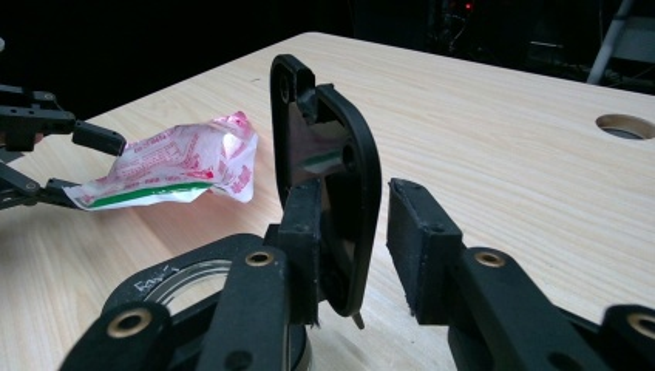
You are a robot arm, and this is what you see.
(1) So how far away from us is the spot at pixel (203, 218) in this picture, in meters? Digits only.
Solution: 0.293
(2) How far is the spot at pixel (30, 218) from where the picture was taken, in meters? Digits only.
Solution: 0.317
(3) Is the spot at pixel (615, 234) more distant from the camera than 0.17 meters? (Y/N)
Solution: Y
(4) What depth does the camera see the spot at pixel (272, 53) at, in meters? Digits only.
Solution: 0.606
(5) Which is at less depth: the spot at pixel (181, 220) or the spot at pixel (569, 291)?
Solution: spot at pixel (569, 291)
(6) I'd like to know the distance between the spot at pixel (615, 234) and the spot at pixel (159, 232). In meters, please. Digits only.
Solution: 0.350
